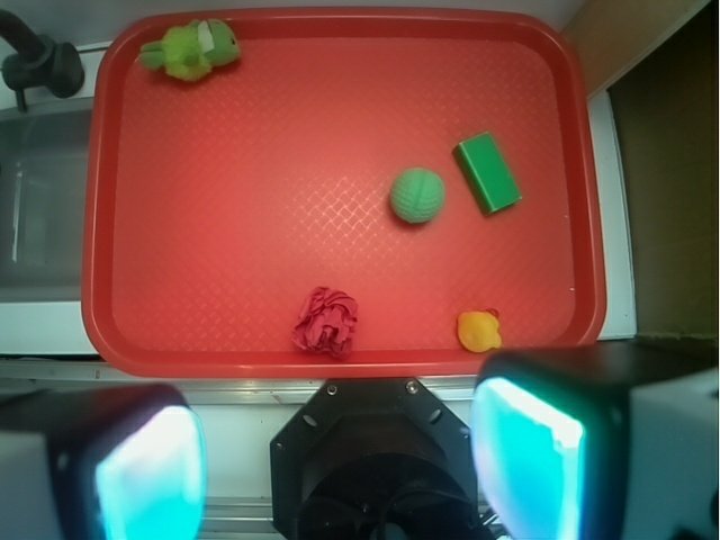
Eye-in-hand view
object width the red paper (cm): 4
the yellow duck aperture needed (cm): 3
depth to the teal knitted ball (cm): 28
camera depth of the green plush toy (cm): 29
